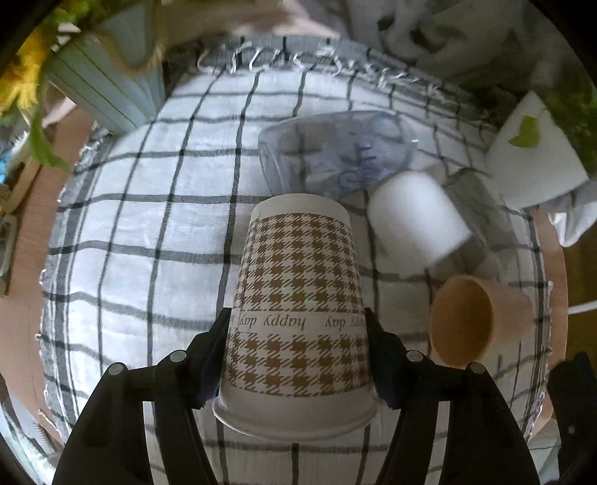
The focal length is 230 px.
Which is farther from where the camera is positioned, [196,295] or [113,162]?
[113,162]

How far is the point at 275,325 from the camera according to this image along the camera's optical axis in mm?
71

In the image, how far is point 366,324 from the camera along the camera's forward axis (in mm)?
88

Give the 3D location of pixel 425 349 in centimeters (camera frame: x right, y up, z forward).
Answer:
(11.3, -8.4, 16.5)

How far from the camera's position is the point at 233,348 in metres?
0.076

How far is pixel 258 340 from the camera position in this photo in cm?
7.1

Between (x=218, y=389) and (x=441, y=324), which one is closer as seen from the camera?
(x=218, y=389)

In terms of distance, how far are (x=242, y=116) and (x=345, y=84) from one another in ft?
0.485

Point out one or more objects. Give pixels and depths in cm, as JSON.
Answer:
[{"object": "pink cup", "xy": [470, 321], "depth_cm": 14.6}, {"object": "brown houndstooth paper cup", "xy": [297, 317], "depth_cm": 7.2}]

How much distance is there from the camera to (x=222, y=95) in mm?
224

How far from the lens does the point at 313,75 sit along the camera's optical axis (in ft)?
0.784

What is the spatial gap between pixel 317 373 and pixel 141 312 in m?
0.162

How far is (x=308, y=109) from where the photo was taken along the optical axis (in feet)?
0.738

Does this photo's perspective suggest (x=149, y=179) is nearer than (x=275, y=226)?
No

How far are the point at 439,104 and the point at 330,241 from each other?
0.358 metres

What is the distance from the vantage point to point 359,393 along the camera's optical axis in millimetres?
66

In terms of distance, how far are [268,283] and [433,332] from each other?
0.540 ft

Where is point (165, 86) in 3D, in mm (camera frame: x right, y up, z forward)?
(-177, 225, 210)
